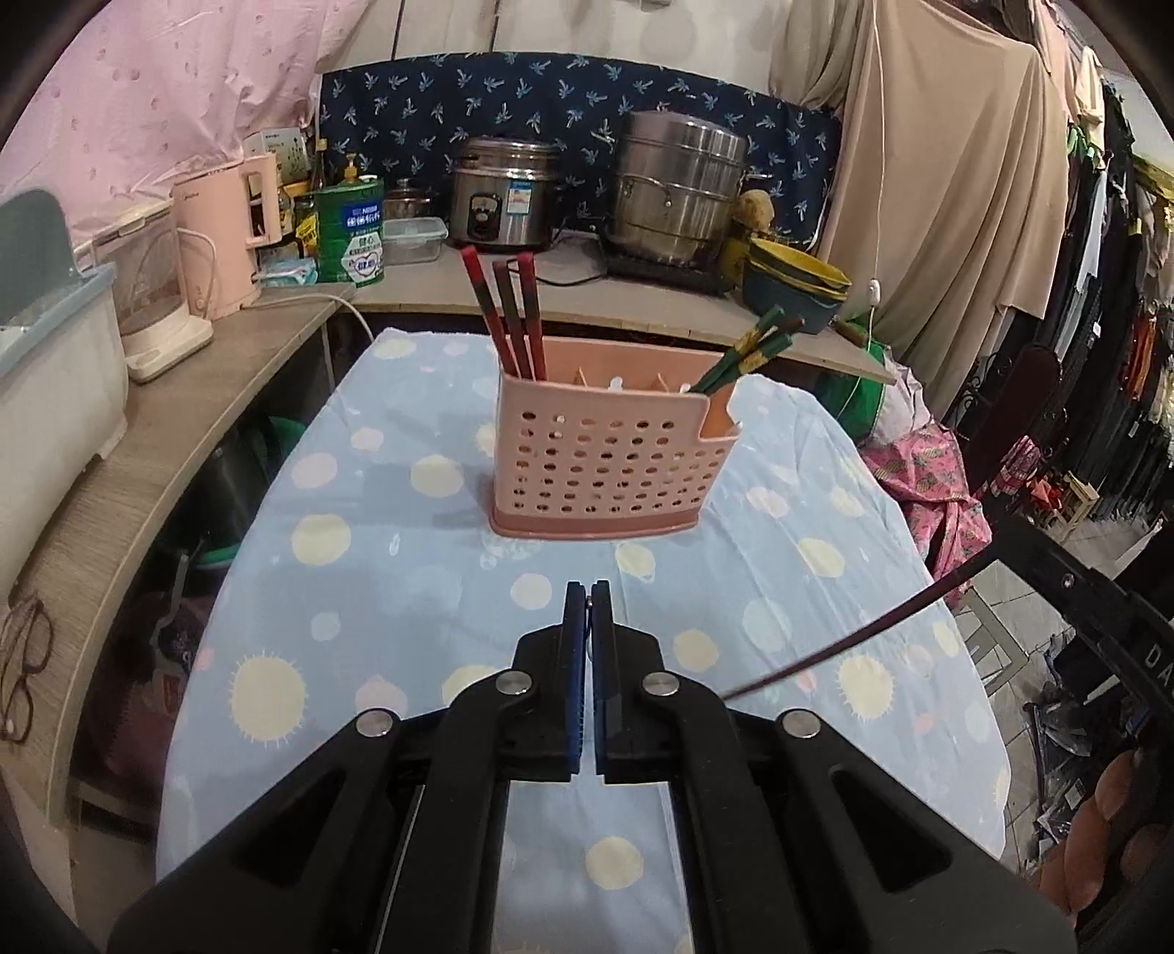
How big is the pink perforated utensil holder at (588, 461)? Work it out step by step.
Physical span ≈ 15.8 cm
Edges: (610, 538), (623, 343)
Apparent span = √((623 − 610)² + (538 − 343)²) = 195 px
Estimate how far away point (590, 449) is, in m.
0.308
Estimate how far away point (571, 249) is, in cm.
98.3
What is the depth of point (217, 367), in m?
0.398
